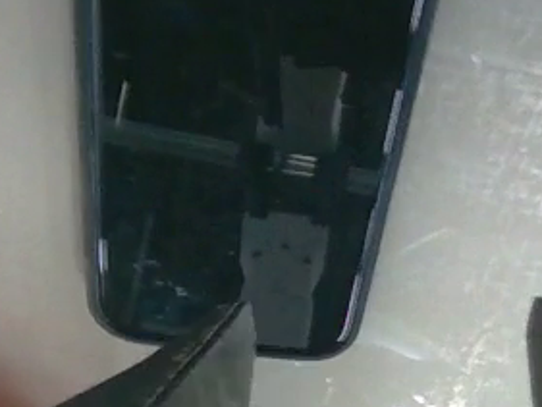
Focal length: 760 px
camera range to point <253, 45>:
17.0 centimetres.
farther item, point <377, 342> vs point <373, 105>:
Point <377, 342>.
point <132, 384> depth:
10.4 centimetres.
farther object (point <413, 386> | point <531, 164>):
Point <413, 386>.
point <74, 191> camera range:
20.7 centimetres.
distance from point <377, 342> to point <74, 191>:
9.9 centimetres.
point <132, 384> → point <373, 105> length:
9.7 centimetres.
